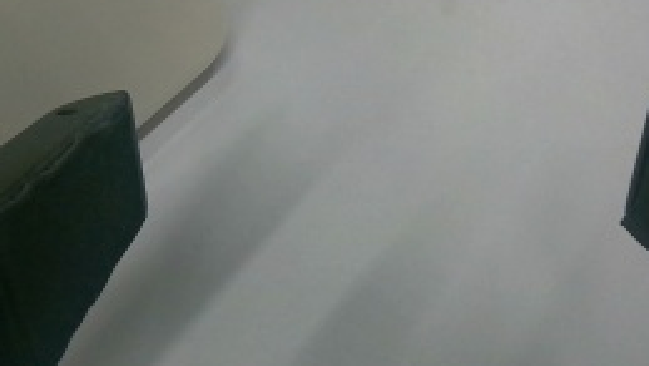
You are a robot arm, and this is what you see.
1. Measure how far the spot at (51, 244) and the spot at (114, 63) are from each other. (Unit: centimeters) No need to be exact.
8 cm
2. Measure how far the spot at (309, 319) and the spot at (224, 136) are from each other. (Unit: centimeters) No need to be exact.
6 cm
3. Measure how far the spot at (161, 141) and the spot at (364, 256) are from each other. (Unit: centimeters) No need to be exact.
7 cm
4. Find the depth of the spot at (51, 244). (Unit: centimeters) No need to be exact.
7 cm
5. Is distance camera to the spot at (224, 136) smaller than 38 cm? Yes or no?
yes
